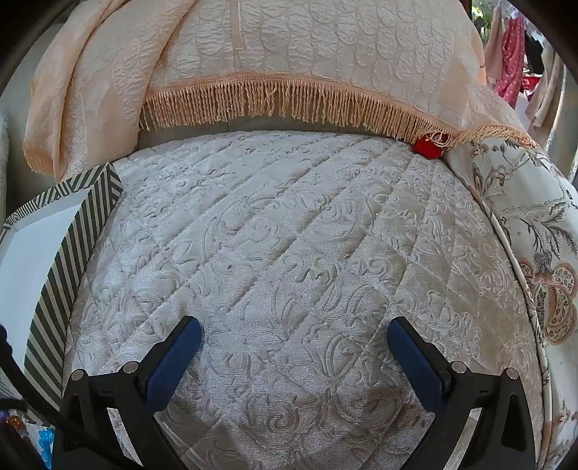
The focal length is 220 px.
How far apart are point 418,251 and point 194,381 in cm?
15.3

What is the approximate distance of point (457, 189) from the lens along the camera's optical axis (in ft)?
0.627

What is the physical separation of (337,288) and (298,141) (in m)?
0.173

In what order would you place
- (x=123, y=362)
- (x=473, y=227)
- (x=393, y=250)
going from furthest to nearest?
1. (x=473, y=227)
2. (x=393, y=250)
3. (x=123, y=362)

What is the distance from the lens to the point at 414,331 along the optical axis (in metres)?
0.084

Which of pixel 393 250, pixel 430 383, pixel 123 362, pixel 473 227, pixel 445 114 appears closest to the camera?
pixel 430 383

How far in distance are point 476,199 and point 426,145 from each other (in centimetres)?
10.1

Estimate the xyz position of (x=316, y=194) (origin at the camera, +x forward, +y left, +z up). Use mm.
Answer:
(162, -19, 47)

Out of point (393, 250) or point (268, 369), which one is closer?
point (268, 369)

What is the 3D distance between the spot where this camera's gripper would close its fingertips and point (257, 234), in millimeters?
56

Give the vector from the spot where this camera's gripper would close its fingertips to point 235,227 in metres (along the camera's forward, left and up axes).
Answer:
(0.012, 0.037, 0.056)

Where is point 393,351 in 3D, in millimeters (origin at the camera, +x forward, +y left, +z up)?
(93, -50, -46)

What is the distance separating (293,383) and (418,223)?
13.9cm

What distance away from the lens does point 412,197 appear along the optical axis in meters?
0.168

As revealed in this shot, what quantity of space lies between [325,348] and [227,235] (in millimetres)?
89

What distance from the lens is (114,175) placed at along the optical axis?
150mm

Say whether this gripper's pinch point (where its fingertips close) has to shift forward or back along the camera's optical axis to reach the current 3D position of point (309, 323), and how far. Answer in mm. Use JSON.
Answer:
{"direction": "back", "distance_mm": 23}

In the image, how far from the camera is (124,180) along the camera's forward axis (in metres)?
0.185

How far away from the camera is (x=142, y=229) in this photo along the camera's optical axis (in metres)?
0.142

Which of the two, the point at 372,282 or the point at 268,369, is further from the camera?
the point at 372,282

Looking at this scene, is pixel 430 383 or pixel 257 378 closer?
pixel 430 383

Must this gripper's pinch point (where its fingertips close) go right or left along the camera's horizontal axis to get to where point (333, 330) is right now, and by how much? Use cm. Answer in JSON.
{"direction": "right", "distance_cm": 2.0}

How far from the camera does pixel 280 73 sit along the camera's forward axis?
0.171 m

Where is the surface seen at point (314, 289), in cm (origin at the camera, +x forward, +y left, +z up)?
(11.6, -1.3, -1.7)

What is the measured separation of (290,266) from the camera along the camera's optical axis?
4.91 inches

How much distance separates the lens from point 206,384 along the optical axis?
0.284ft
